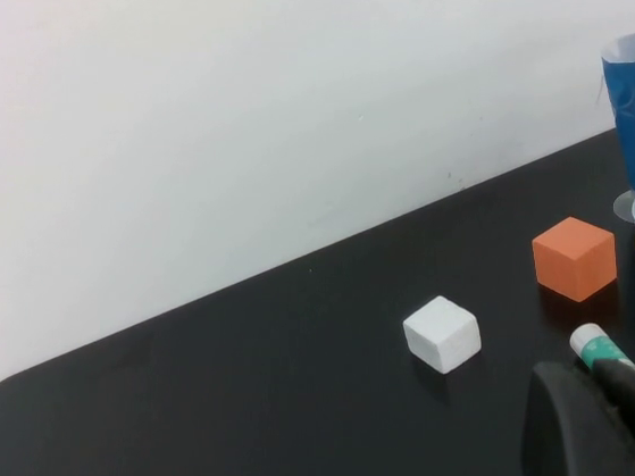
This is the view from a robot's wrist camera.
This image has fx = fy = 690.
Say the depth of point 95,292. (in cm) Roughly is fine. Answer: 58 cm
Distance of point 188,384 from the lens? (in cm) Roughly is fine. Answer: 52 cm
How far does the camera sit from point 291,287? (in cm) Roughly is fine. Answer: 59 cm
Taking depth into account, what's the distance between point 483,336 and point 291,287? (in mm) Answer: 183 mm
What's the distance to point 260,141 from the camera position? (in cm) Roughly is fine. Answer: 58 cm
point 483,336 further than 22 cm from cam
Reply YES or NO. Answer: YES
